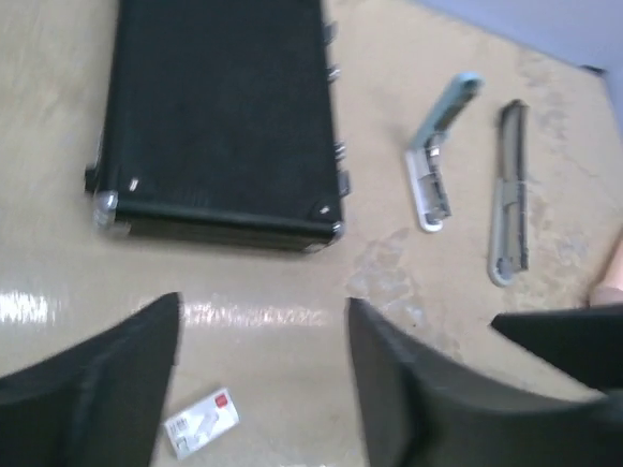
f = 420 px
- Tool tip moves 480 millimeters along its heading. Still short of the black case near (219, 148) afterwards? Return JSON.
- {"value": false}
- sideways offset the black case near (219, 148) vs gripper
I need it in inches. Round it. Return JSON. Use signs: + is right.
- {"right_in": -2}
